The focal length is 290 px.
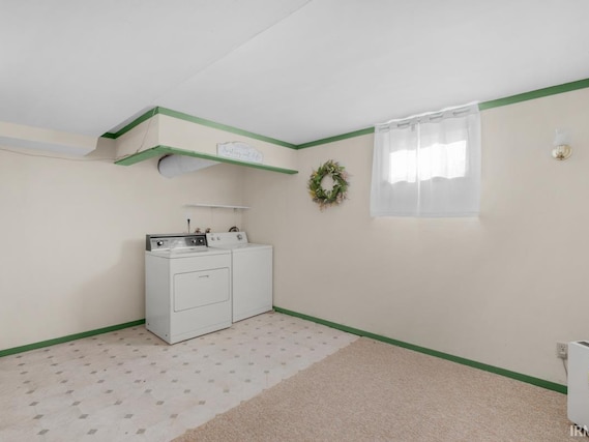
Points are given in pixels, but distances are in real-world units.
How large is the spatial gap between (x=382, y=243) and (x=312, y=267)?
1.05 metres

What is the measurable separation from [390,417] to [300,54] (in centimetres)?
249

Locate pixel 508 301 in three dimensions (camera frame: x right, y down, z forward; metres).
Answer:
(1.82, 0.69, 2.55)

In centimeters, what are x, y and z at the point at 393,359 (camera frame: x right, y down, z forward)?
(96, 135, 285)

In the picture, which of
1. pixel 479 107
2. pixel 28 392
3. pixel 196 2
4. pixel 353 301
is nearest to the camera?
pixel 196 2

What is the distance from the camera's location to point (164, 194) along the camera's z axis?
3.87 metres

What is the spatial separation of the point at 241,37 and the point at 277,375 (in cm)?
251

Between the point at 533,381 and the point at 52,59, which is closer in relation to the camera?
the point at 52,59

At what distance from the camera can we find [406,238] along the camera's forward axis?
311 cm

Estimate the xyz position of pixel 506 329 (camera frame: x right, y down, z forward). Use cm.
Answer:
(181, 93, 256)

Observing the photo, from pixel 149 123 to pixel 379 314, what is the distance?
124 inches

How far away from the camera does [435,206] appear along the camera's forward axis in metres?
2.85

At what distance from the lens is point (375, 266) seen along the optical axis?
3334mm

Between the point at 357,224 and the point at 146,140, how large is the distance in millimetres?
2457

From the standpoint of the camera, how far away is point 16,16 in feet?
3.95

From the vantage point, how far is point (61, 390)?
219 cm

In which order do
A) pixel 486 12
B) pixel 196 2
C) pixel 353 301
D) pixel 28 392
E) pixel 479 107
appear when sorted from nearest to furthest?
pixel 196 2 < pixel 486 12 < pixel 28 392 < pixel 479 107 < pixel 353 301

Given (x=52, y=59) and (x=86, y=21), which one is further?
(x=52, y=59)

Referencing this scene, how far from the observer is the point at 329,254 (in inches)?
147

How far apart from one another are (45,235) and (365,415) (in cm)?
350

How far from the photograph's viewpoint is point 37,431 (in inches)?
69.8

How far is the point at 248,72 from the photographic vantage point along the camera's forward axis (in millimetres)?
2047

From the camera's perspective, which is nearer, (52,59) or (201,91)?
(52,59)
